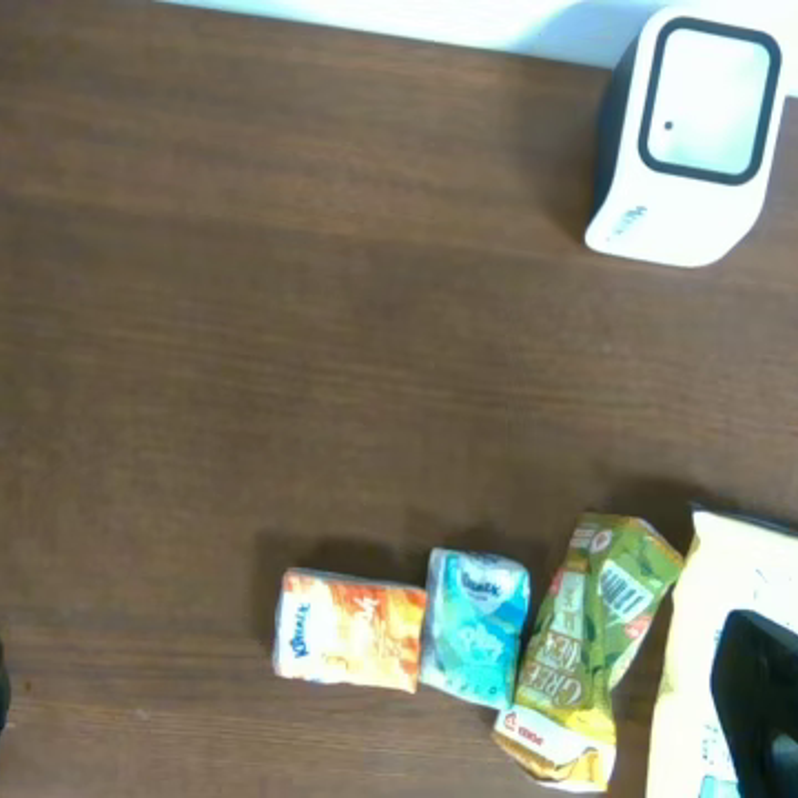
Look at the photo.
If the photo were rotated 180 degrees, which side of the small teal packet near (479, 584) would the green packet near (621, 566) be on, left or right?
left
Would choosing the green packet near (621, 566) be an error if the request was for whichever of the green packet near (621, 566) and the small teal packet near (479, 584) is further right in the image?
no
